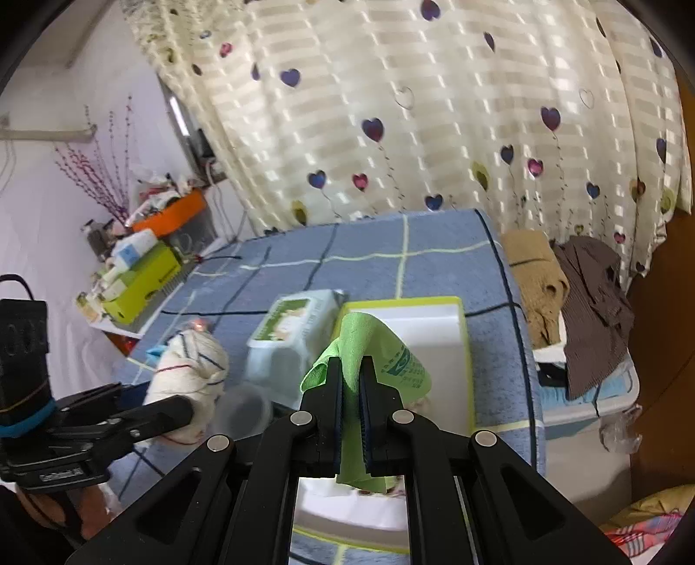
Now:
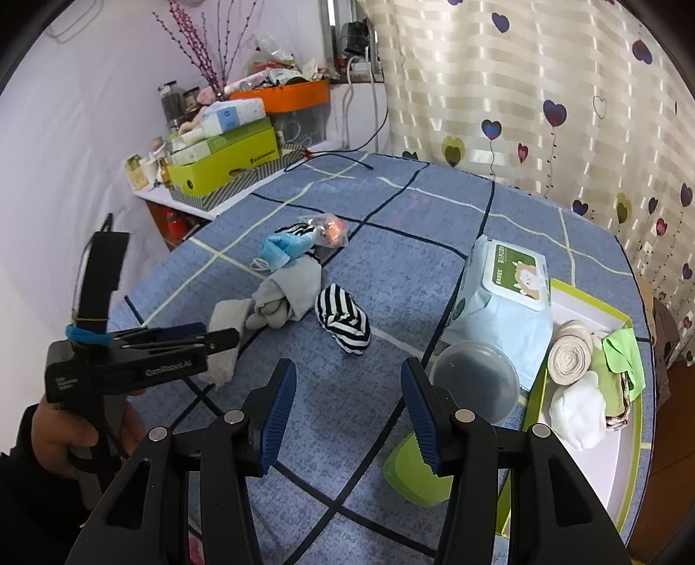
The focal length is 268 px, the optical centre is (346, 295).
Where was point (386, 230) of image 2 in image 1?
[235, 314]
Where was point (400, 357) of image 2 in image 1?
[232, 406]
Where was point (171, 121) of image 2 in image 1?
[99, 256]
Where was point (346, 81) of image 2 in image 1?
[210, 183]
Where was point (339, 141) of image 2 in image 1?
[225, 237]
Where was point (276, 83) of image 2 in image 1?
[157, 210]
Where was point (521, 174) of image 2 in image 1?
[368, 201]
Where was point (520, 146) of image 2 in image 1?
[355, 177]
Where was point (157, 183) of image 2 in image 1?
[103, 314]
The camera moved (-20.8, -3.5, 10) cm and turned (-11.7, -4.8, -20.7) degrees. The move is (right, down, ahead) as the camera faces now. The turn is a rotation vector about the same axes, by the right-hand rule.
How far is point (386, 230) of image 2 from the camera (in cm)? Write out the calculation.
Same point in image 1: (235, 314)
Lens distortion: too large to triangulate
Estimated depth ~ 37.7 cm
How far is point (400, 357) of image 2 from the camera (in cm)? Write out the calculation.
Same point in image 1: (232, 406)
Lens distortion: too large to triangulate
Estimated depth ~ 24.5 cm
